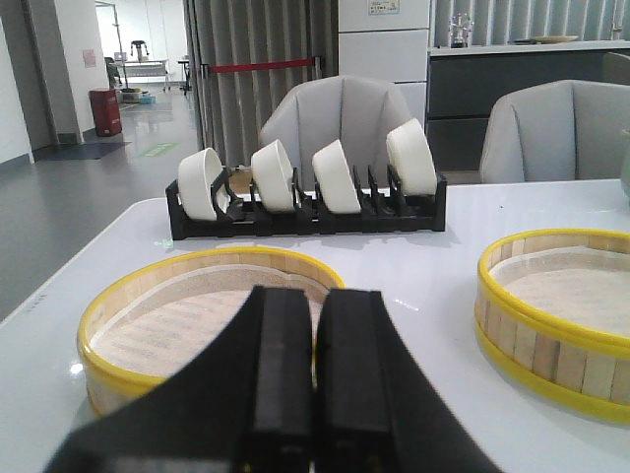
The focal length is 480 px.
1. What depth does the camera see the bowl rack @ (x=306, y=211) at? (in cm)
72.9 centimeters.
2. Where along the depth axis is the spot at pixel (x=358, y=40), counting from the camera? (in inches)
128.8 inches.
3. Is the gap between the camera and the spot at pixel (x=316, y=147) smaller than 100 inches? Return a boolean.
True
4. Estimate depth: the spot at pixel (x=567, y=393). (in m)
0.363 meters.
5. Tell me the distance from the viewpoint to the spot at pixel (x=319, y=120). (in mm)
1581 millimeters.
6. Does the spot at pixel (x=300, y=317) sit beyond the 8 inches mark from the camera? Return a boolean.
False
